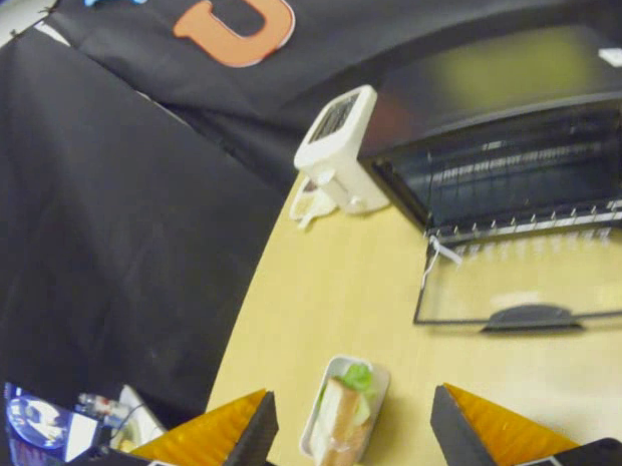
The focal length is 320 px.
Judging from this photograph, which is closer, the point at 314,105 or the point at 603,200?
the point at 603,200

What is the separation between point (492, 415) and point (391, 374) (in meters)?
0.302

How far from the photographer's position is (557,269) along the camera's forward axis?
29.0cm

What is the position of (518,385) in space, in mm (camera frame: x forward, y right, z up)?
(246, 211, -178)

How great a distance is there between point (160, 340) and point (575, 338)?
1225mm

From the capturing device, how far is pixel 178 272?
1.045m

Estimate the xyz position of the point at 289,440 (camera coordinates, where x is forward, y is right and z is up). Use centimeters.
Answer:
(39.8, -4.6, -36.2)

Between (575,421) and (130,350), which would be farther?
(130,350)

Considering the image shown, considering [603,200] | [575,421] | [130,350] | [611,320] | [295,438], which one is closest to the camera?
[575,421]

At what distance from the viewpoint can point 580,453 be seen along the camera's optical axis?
4.3 centimetres

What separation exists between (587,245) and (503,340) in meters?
0.168

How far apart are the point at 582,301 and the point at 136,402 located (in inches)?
50.11

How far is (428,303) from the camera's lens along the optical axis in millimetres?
392

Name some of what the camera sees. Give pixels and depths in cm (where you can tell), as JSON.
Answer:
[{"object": "white kitchen timer", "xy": [337, 151], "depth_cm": 46.3}, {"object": "black toaster oven", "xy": [536, 135]}, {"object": "small white tray", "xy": [336, 372]}]

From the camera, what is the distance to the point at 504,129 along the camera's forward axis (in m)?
0.238

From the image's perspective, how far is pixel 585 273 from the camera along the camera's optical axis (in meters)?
0.260

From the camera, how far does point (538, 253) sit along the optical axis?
1.047 ft

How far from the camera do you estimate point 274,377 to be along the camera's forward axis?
1.645 ft
